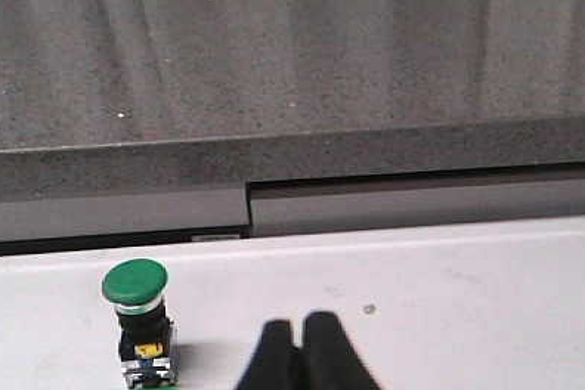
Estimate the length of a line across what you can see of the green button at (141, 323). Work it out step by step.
Real size ≈ 3.2 cm
Endpoints: (118, 326), (171, 320)
Size in pixels = √((171 - 118)² + (326 - 320)²) = 53 px
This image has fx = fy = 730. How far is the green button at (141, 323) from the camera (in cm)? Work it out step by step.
Depth = focal length · real size / size in pixels = 730 · 3.2 / 53 = 44.1 cm
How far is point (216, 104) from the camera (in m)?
0.59
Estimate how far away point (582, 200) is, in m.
0.60
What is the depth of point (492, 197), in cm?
59.2
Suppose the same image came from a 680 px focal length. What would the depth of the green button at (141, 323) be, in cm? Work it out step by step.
Depth = focal length · real size / size in pixels = 680 · 3.2 / 53 = 41.1 cm
